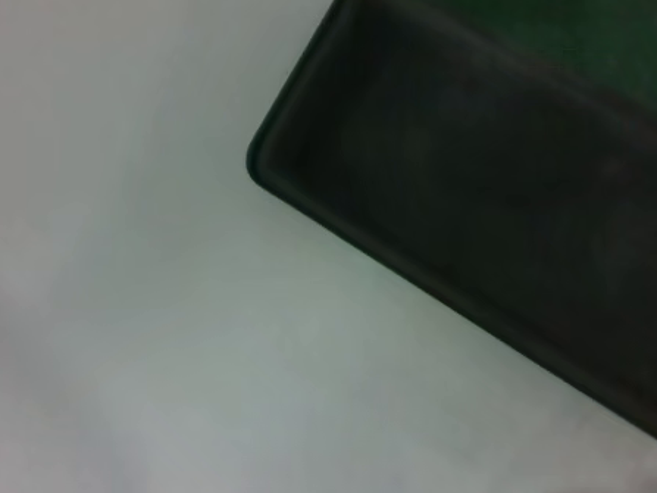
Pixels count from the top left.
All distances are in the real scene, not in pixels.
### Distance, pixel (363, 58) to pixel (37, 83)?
Around 108 millimeters, point to point.

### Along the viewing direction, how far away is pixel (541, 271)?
218 millimeters or so.

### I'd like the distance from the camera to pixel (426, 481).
Close to 230 millimeters.

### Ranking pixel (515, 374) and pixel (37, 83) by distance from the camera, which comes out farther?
Looks like pixel (37, 83).

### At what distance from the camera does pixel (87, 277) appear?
Roughly 267 millimeters.

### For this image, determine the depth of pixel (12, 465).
About 269 millimeters.

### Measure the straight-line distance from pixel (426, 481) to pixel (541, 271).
About 63 millimeters apart.

